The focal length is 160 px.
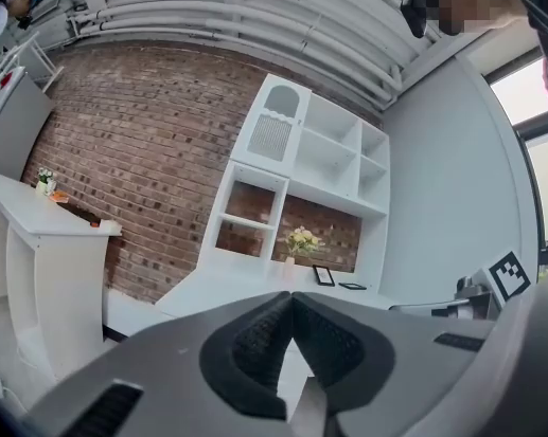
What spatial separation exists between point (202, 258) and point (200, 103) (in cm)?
109.0

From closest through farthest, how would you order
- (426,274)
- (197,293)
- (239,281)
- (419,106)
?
(197,293) → (239,281) → (426,274) → (419,106)

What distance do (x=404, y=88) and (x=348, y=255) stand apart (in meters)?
1.818

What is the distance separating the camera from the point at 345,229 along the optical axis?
115.2cm

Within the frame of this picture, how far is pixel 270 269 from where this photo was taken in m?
0.899

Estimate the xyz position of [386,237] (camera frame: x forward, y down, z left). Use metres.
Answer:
(0.859, 0.127, -0.699)

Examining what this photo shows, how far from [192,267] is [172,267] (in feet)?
0.405

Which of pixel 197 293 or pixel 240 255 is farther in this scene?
pixel 240 255

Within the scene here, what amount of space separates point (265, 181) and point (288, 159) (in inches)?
6.70

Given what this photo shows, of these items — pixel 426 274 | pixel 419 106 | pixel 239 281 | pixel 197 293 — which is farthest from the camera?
pixel 419 106

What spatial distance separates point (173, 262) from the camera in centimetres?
86.9

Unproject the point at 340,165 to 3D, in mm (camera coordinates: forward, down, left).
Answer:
(1007, -367, -457)

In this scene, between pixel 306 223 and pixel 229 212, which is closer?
pixel 229 212

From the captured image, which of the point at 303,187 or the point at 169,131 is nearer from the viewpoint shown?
the point at 303,187

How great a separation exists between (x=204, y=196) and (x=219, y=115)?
597mm

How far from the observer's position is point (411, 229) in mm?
965

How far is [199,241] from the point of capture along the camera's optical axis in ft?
3.011

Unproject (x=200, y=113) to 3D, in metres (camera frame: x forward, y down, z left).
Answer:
(0.969, -0.735, 0.535)

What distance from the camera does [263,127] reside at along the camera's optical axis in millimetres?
734

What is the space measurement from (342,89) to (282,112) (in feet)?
3.693

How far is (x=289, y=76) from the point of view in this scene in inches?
46.48

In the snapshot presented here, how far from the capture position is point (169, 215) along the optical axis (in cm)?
88.6

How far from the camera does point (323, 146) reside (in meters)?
0.893
